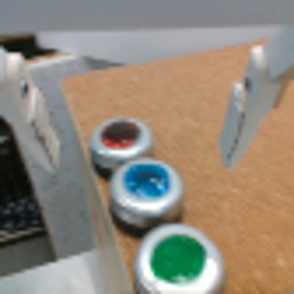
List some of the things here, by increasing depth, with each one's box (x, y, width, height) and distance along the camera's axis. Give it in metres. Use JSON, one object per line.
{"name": "green button", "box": [150, 234, 56, 50], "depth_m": 0.277}
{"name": "blue button", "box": [126, 164, 46, 36], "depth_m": 0.337}
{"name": "red button", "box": [102, 122, 38, 25], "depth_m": 0.387}

